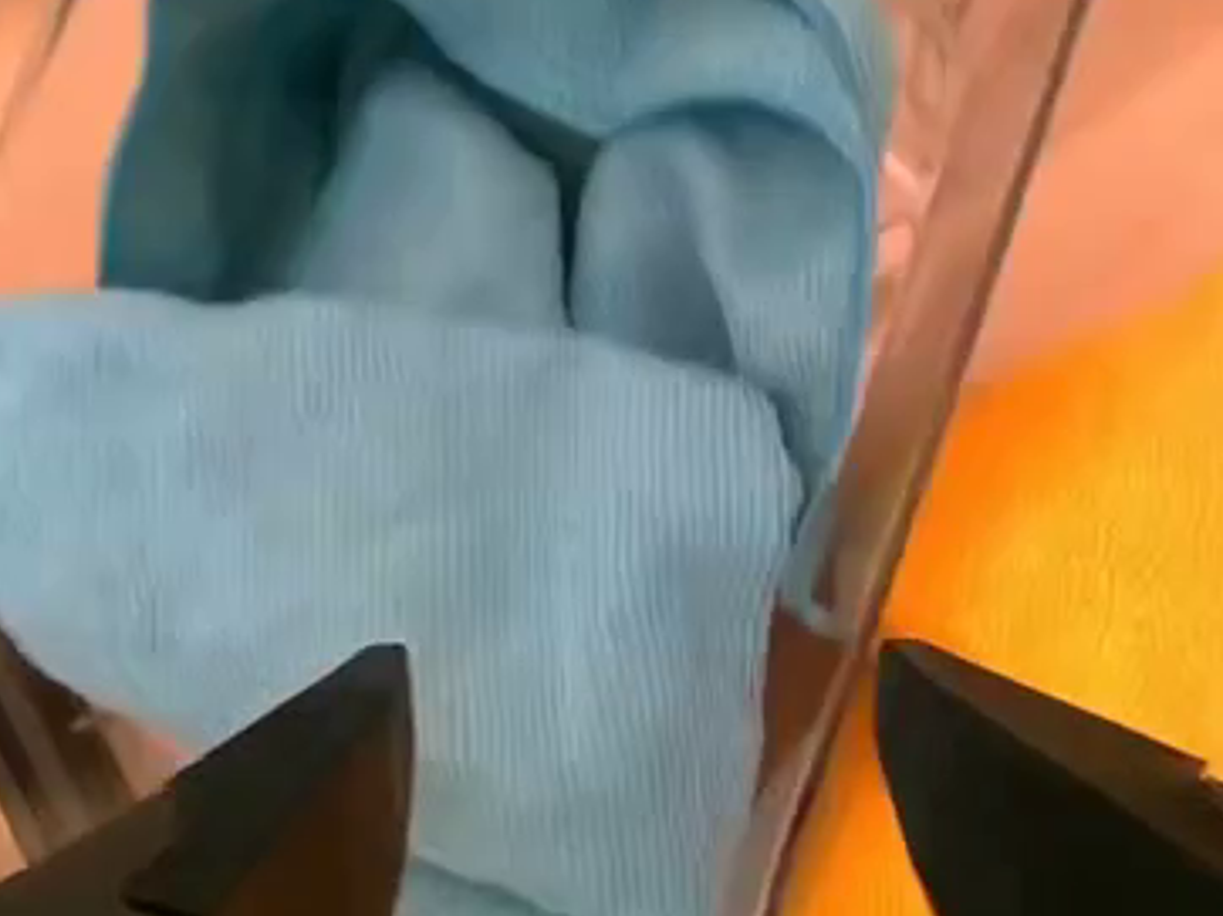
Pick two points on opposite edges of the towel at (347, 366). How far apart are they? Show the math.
True size ≈ 13.9 cm
Edges: (72, 294), (820, 490)
Size in the image = √((820 - 72)² + (490 - 294)²) = 773 px
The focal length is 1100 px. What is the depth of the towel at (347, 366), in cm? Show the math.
Distance = focal length · true size / size in the image = 1100 · 13.9 / 773 = 19.8 cm
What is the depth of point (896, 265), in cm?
25.3
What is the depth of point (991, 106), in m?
0.25
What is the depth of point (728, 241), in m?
0.20
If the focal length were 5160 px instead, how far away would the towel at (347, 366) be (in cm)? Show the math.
Distance = focal length · true size / size in the image = 5160 · 13.9 / 773 = 92.8 cm
